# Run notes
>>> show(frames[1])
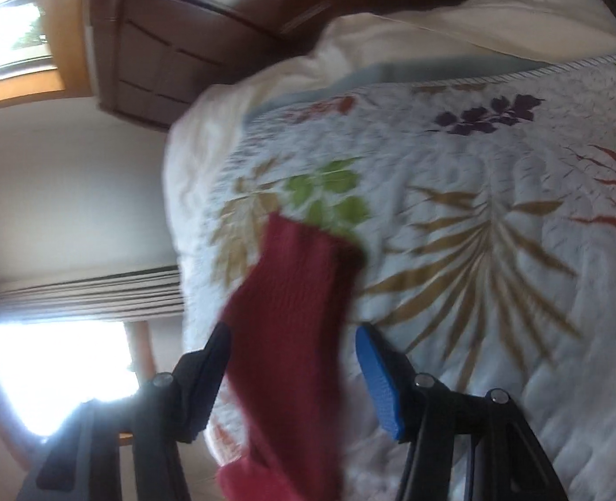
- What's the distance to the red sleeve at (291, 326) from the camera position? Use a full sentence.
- The distance between the lens and the red sleeve at (291, 326) is 0.151m.
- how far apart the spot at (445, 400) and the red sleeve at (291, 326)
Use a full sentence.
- A string stretched from the spot at (445, 400) to the red sleeve at (291, 326) would measure 0.101m.
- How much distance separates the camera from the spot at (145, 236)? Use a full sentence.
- The distance from the camera to the spot at (145, 236) comes out to 1.524m.
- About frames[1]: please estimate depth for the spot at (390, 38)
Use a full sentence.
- The spot at (390, 38) is at a depth of 0.207m.
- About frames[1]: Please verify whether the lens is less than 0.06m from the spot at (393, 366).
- no
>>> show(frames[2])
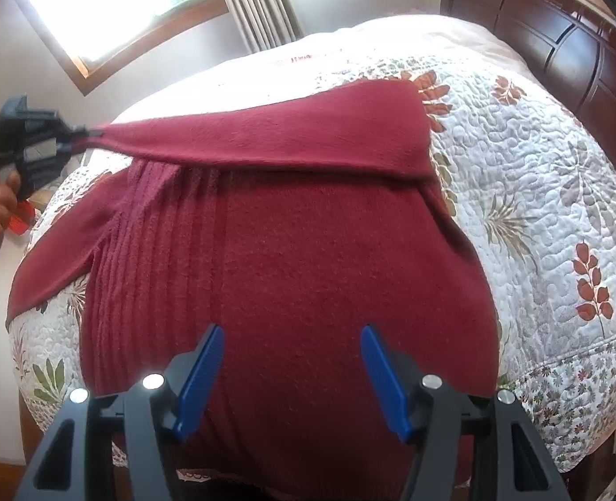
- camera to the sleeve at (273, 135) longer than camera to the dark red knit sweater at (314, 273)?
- yes
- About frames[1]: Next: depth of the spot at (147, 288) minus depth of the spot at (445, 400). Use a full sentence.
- The depth of the spot at (147, 288) minus the depth of the spot at (445, 400) comes out to 1.445m.
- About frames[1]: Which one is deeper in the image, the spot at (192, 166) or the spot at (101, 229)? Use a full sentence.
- From the camera's viewpoint, the farther of the spot at (101, 229) and the spot at (192, 166) is the spot at (101, 229).
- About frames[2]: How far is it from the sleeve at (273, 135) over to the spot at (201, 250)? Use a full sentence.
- A string stretched from the sleeve at (273, 135) to the spot at (201, 250) would measure 0.139m.
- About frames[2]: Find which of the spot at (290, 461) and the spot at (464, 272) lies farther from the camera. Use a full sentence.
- Comparing the spot at (464, 272) and the spot at (290, 461), the more distant object is the spot at (464, 272).
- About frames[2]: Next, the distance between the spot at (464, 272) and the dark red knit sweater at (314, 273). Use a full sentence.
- Going straight from the spot at (464, 272) to the dark red knit sweater at (314, 273) covers 0.133m.
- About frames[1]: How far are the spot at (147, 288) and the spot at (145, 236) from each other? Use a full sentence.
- The estimated distance from the spot at (145, 236) to the spot at (147, 288) is 0.337m.
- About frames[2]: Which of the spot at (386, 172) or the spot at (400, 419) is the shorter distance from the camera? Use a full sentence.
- Out of the spot at (386, 172) and the spot at (400, 419), closest to the camera is the spot at (400, 419).
